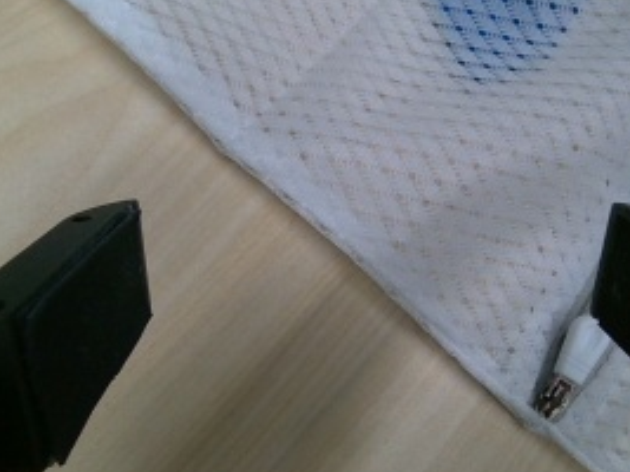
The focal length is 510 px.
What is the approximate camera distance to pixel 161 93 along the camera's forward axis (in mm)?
155

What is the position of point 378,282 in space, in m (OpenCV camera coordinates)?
(0.018, 0.013, 0.146)

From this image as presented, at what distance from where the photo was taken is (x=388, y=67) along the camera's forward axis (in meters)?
0.158

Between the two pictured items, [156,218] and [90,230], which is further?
[156,218]

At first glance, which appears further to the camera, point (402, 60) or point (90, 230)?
point (402, 60)

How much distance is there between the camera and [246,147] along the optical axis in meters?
0.150

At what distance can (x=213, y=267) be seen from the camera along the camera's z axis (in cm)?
14.5

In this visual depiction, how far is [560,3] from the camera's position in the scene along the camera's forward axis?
169 millimetres

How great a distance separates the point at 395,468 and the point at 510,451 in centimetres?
3.4

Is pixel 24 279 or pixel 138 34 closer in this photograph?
pixel 24 279

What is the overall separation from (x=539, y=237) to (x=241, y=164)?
3.64 inches

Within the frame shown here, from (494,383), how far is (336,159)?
7.9cm

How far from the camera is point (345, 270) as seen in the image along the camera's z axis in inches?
5.79

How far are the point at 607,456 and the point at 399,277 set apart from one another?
80mm

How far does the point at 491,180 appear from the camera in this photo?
0.509ft

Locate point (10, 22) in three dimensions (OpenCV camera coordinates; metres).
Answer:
(-0.090, -0.063, 0.153)

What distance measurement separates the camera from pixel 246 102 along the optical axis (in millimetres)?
153

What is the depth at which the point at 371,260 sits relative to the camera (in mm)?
146

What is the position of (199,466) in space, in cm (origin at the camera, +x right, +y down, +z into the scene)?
(-3.0, 5.9, 13.5)

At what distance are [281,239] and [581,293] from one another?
0.302ft

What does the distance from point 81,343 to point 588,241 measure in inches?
5.68
